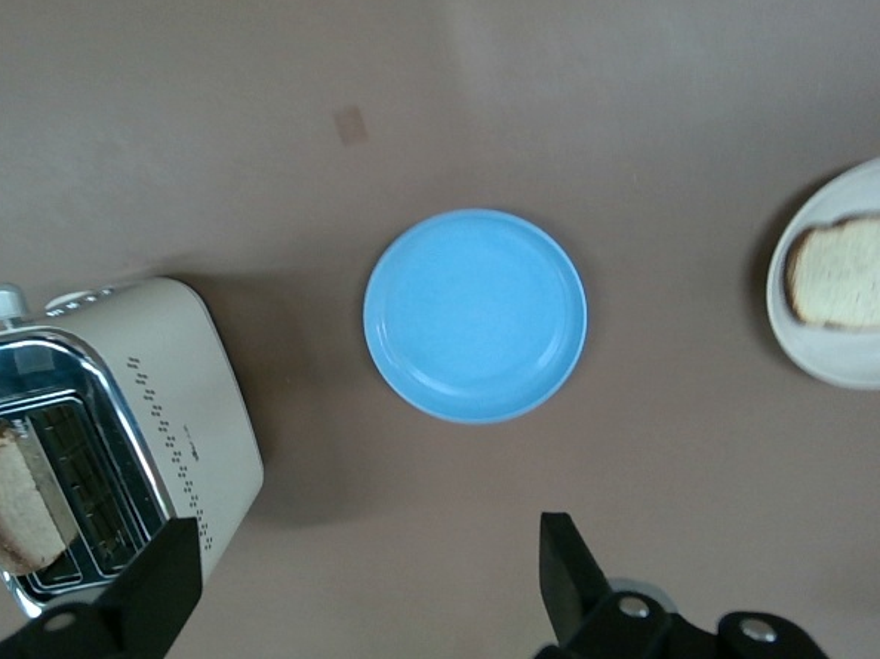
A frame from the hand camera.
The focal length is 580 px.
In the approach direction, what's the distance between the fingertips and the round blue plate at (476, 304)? 36.7 cm
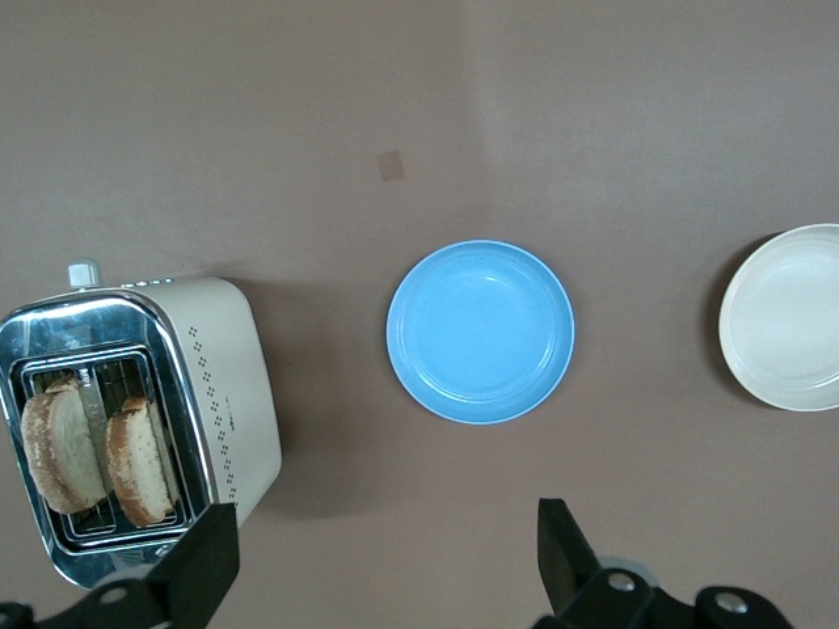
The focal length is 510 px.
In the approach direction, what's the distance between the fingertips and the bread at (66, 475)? 20.2 cm
